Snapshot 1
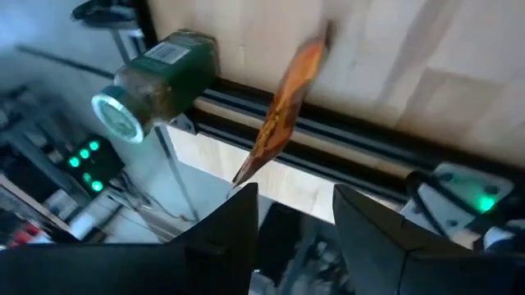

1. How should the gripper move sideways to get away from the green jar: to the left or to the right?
right
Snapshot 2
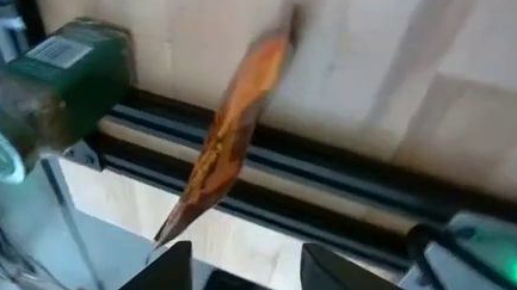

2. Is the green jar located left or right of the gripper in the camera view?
left
